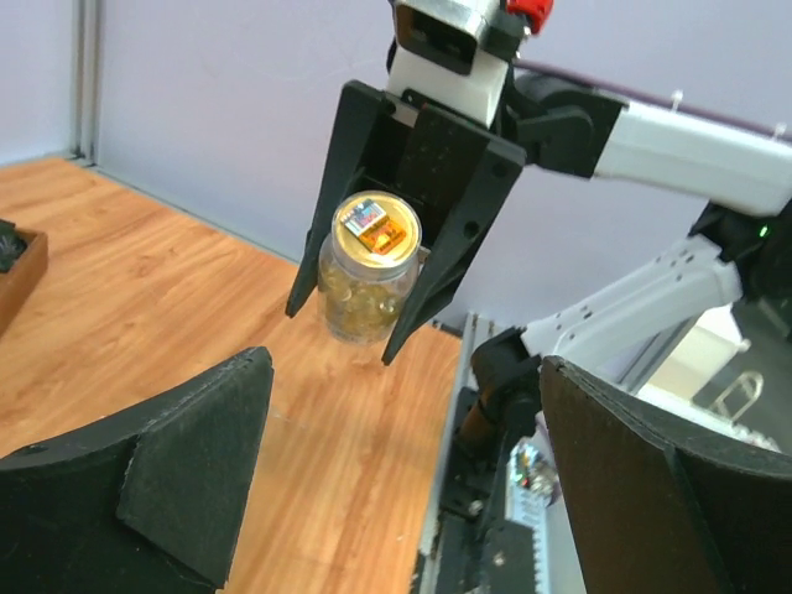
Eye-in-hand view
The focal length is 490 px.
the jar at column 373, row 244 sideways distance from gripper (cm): left: 1.4
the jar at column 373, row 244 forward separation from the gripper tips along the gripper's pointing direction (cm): 7.0
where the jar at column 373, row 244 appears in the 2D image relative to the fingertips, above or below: above
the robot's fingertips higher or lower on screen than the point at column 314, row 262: lower
